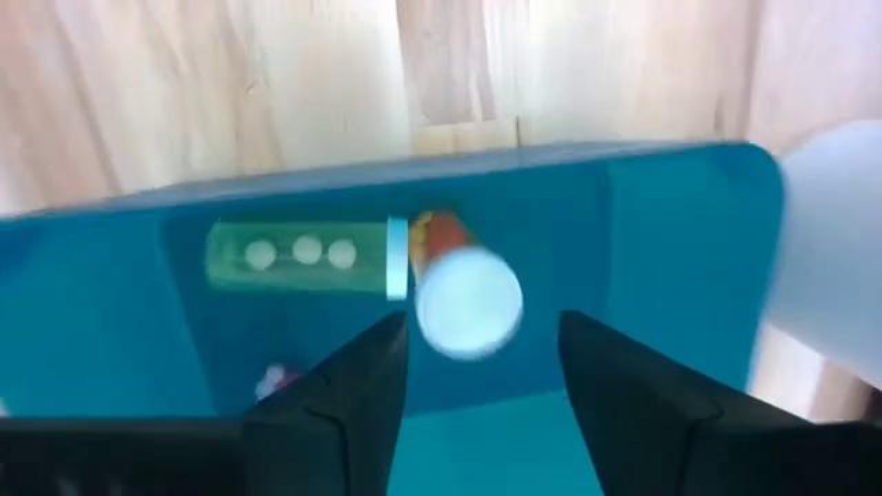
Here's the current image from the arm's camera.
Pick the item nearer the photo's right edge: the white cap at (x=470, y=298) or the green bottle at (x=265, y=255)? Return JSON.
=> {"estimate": "the white cap"}
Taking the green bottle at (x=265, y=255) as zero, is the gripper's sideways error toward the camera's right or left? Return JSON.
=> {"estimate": "right"}
